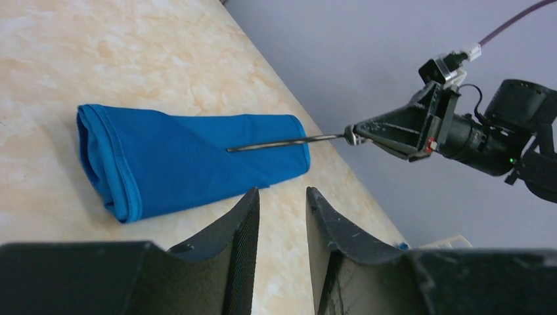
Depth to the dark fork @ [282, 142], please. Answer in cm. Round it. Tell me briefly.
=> Looking through the camera, the dark fork @ [282, 142] is about 33 cm away.
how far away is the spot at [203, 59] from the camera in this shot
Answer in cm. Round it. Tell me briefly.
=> The spot at [203, 59] sits 36 cm from the camera.
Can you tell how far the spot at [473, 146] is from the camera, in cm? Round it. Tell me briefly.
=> The z-distance from the camera to the spot at [473, 146] is 35 cm.
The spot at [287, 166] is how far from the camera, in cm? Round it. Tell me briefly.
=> Relative to the camera, the spot at [287, 166] sits at a depth of 35 cm.
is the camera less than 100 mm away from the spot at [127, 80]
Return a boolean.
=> false
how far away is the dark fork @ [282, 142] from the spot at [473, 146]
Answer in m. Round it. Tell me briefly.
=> The distance from the spot at [473, 146] to the dark fork @ [282, 142] is 0.24 m.
